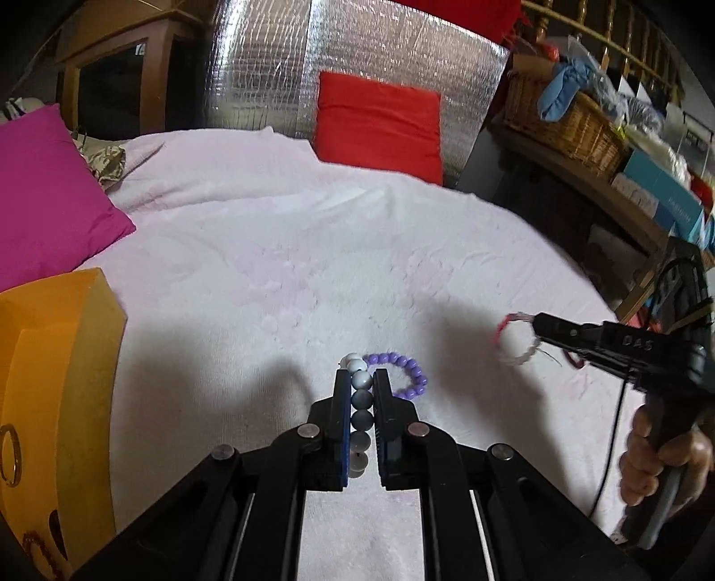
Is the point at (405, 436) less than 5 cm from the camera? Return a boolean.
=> false
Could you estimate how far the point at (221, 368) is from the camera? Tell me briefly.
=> Around 19.4 cm.
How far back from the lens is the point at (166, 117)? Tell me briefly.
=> Around 50.9 cm.
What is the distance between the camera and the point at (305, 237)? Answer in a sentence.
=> I'd estimate 34.3 cm.
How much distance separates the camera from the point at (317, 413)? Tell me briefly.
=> About 8.9 cm from the camera.
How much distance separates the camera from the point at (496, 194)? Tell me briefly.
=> Close to 107.0 cm.
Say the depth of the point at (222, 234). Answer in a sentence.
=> The depth is 31.9 cm.
